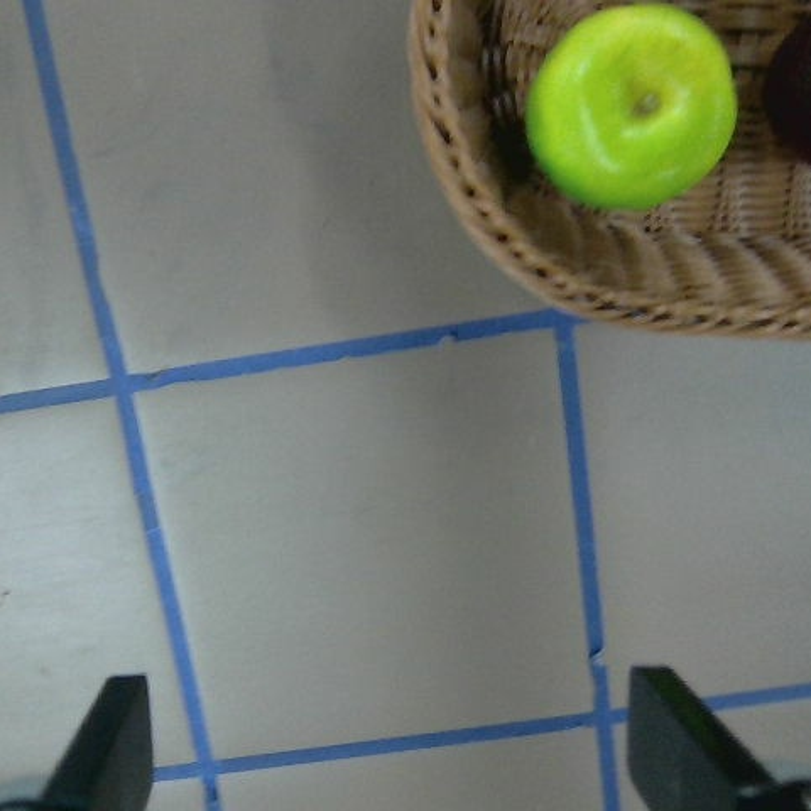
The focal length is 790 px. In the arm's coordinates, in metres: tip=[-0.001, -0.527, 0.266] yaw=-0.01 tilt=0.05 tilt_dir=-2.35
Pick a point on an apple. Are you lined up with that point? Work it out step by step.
Apple: pixel (632, 97)
Spot straight below the gripper: (365, 440)
Error right in the image ≈ 0.107 m
Error up in the image ≈ 0.155 m
Image right, in the arm's axes = (cos(yaw), sin(yaw)) = (cos(-0.01), sin(-0.01)) = (1.000, -0.010)
Image up, in the arm's axes = (-sin(yaw), cos(yaw)) = (0.010, 1.000)
Move = error right * image right + error up * image up = 0.107 * (1.000, -0.010) + 0.155 * (0.010, 1.000) = (0.109, 0.154) m
Goal = tip + move = (-0.001, -0.527) + (0.109, 0.154) = (0.108, -0.373) m
Length of the move = sqrt(0.109^2 + 0.154^2) = 0.189 m
Lined up (within 0.02 m)? 0.189 >= 0.02, so no
